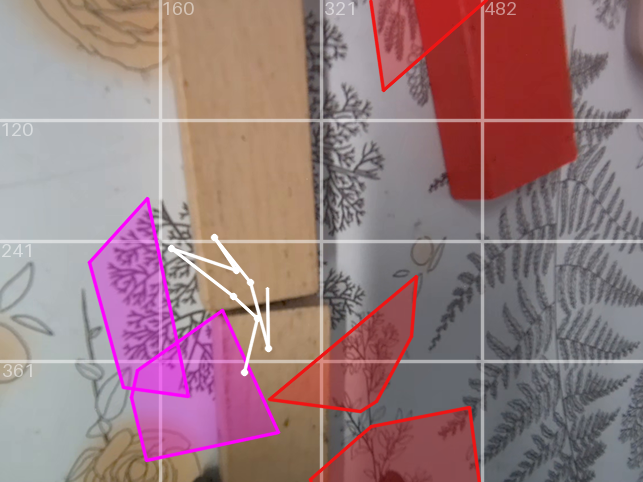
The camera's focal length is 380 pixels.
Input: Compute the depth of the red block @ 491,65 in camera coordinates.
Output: 9.7 centimetres
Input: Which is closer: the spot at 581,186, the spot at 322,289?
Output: The spot at 322,289
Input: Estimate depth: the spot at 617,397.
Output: 15.8 centimetres
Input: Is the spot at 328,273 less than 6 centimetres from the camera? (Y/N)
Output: N
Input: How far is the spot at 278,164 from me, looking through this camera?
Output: 7.8 centimetres
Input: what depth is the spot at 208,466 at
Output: 9.3 centimetres
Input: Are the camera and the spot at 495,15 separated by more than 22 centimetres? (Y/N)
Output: N
